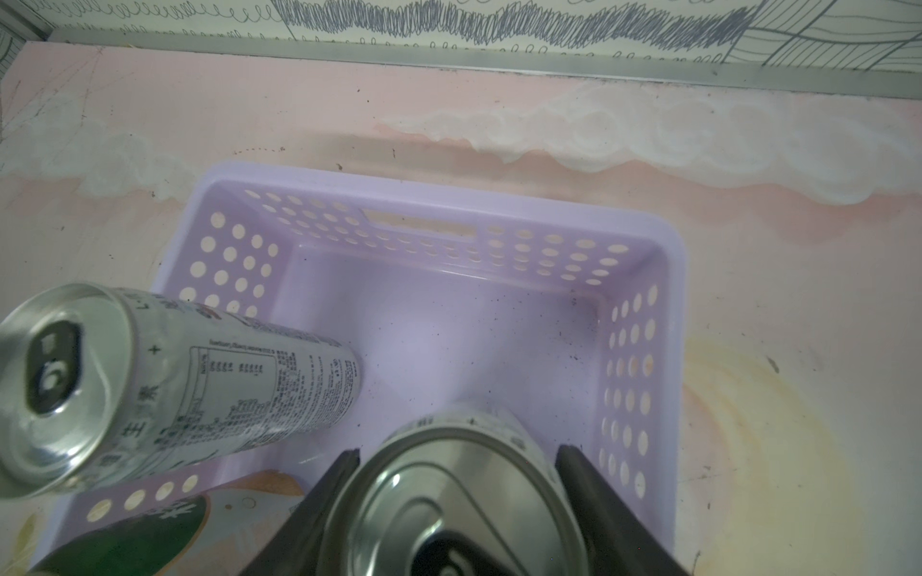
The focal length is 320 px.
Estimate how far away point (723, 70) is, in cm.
26.5
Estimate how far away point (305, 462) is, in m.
0.215
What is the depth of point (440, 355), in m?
0.220
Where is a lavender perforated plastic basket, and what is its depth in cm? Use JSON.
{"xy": [516, 301], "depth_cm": 22.3}
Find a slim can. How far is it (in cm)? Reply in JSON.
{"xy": [145, 385], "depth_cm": 9.0}
